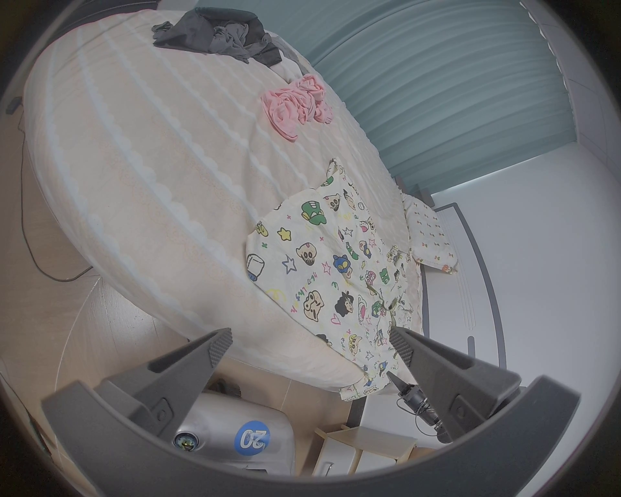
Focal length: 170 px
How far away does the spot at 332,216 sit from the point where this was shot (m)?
0.308 metres
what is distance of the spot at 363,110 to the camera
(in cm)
115.1 centimetres
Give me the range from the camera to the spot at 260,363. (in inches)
8.0 inches
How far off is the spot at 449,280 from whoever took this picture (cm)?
89.8 centimetres
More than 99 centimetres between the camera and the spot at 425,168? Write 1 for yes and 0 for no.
1
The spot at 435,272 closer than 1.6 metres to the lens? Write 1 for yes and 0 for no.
1
